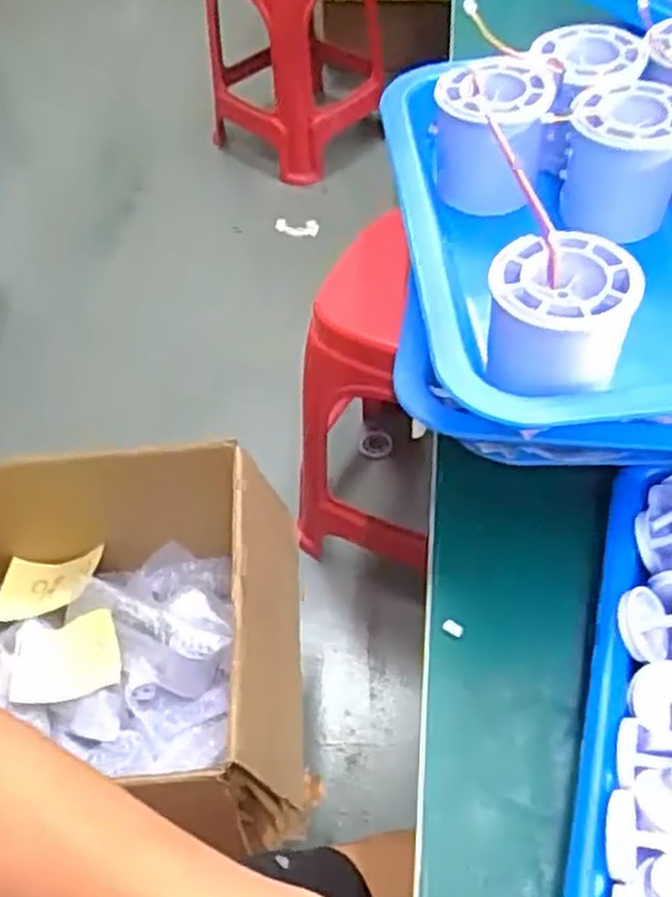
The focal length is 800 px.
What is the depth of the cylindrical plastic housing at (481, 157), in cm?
40.4
